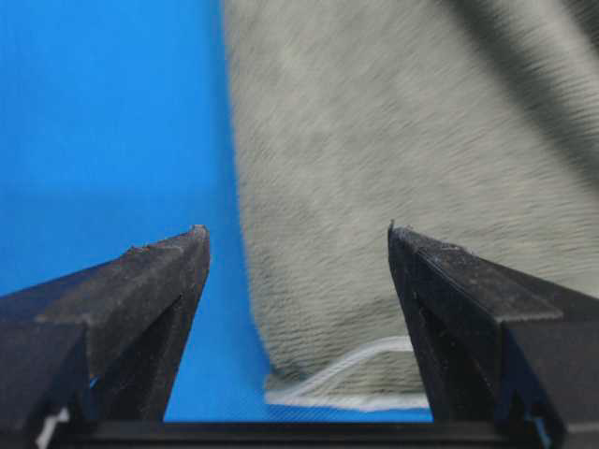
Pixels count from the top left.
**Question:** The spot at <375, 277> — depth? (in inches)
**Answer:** ~8.7 inches.

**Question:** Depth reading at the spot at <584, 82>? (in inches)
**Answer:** ~7.9 inches.

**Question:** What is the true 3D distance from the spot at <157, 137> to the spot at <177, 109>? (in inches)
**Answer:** ~0.5 inches.

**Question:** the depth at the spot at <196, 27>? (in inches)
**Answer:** ~8.9 inches.

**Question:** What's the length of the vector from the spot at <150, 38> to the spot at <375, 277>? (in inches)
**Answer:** ~4.9 inches.

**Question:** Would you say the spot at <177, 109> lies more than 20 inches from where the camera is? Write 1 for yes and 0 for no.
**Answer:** 0

